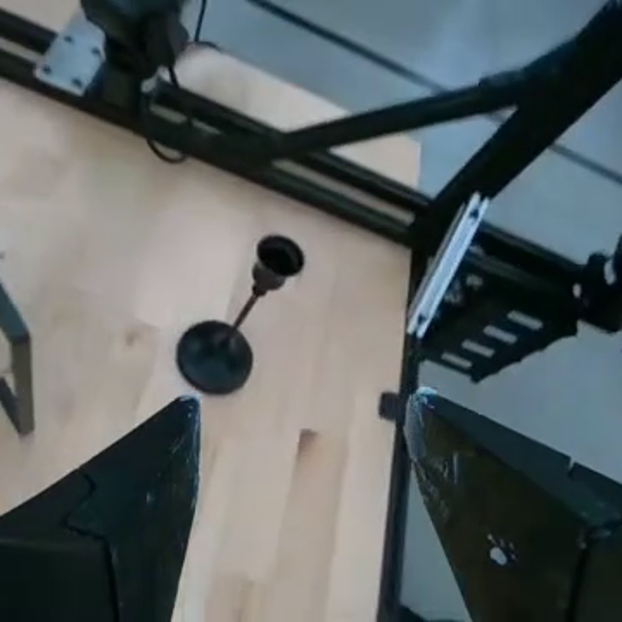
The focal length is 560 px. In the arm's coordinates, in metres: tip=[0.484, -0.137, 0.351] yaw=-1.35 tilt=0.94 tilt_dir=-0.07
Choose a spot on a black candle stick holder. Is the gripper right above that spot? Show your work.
Black candle stick holder: pixel (215, 356)
Where the gripper would land: (83, 583)
Error right in the picture ≈ 0.083 m
Error up in the picture ≈ 0.180 m
Picture right, in the arm's axes = (cos(yaw), sin(yaw)) = (cos(-1.35), sin(-1.35)) = (0.219, -0.976)
Picture up, in the arm's axes = (-sin(yaw), cos(yaw)) = (0.976, 0.219)
Move = error right × picture right + error up × picture up = 0.083 × (0.219, -0.976) + 0.180 × (0.976, 0.219) = (0.194, -0.042) m
New position = tip + move = (0.484, -0.137) + (0.194, -0.042) = (0.678, -0.179) m
Length of the move = √(0.194² + (-0.042)²) = 0.198 m
Lined up (within 0.02 m)? 0.198 ≥ 0.02, so no
